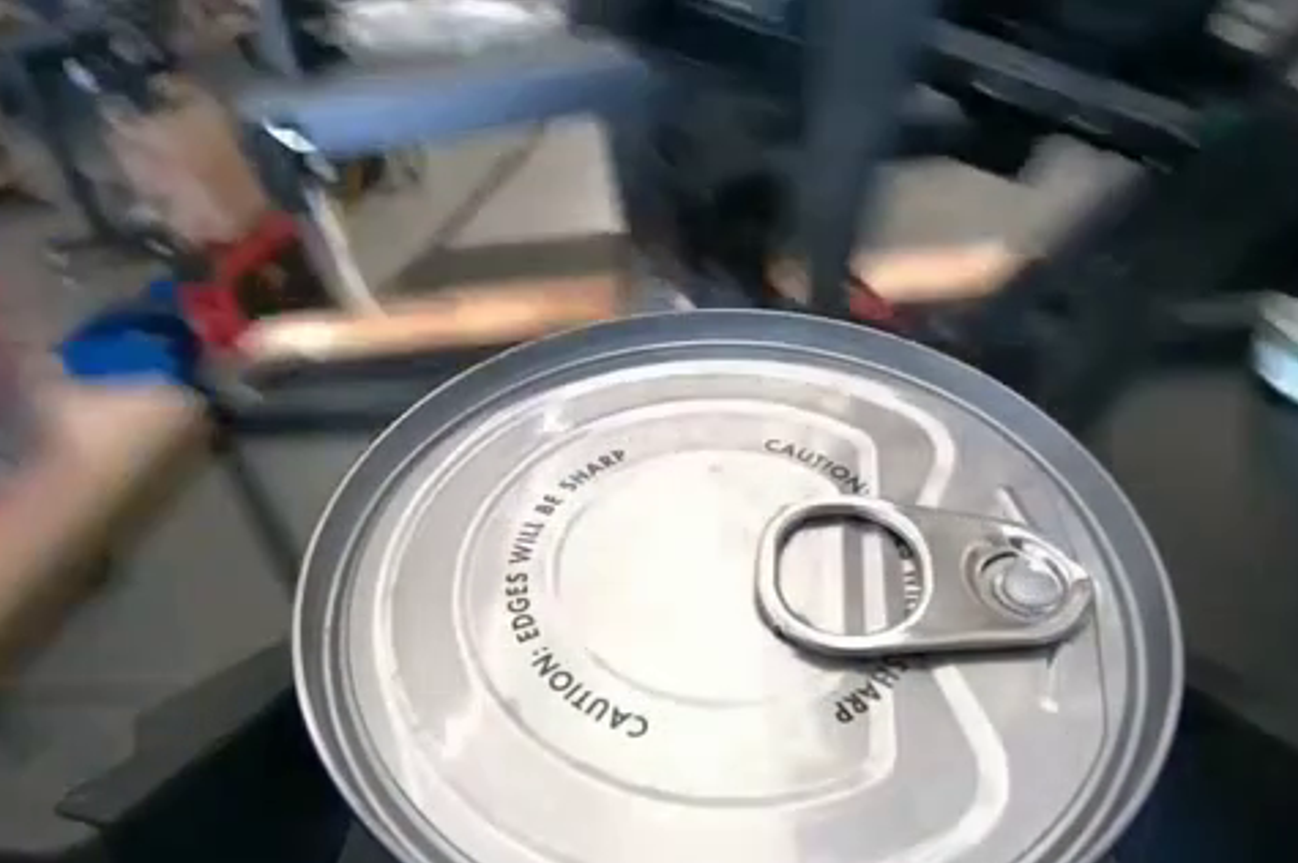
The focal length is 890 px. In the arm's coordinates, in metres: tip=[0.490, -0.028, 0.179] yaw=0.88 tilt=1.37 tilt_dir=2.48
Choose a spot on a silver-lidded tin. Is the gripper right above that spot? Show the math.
Silver-lidded tin: pixel (741, 648)
Spot straight below the gripper: (720, 645)
Gap right in the picture ≈ 0.002 m
Gap up in the picture ≈ -0.019 m
Picture right, in the arm's axes = (cos(yaw), sin(yaw)) = (cos(0.88), sin(0.88)) = (0.637, 0.771)
Picture up, in the arm's axes = (-sin(yaw), cos(yaw)) = (-0.771, 0.637)
Move = gap right · picture right + gap up · picture up = 0.002 · (0.637, 0.771) + (-0.019) · (-0.771, 0.637) = (0.016, -0.011) m
Goal = tip + move = (0.490, -0.028) + (0.016, -0.011) = (0.506, -0.039) m
Length of the move = √(0.016² + (-0.011)²) = 0.019 m
Lined up (within 0.02 m)? 0.019 < 0.02, so yes
